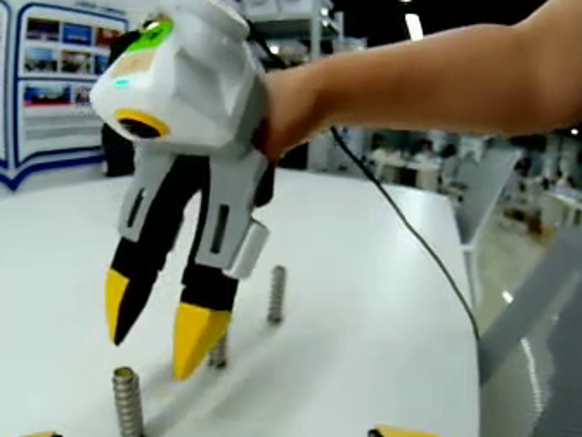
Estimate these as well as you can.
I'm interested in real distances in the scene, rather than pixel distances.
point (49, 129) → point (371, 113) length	2.4 m
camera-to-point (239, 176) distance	0.2 m
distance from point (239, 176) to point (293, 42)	3.1 m
